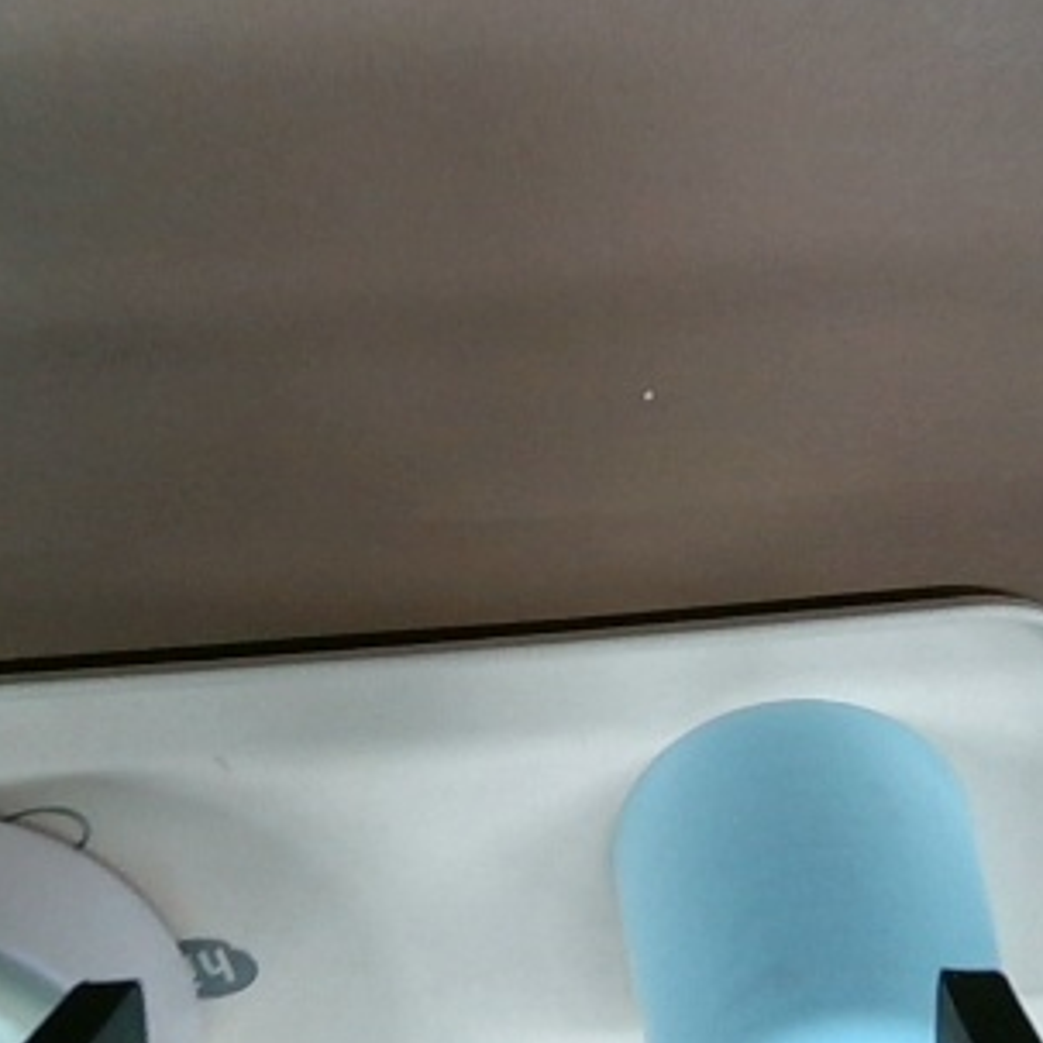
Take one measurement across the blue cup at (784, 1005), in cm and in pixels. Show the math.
Real span ~ 6.2 cm
Edges: (646, 1033), (997, 963)
Apparent span = sqrt((997 - 646)**2 + (1033 - 963)**2) = 358 px
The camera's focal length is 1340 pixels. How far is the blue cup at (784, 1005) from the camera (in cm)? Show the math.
Depth = focal length * real span / apparent span = 1340 * 6.2 / 358 = 23.2 cm
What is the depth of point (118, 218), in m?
0.236
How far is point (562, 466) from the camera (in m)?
0.255
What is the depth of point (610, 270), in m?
0.242
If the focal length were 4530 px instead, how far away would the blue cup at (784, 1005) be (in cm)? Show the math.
Depth = focal length * real span / apparent span = 4530 * 6.2 / 358 = 78.5 cm
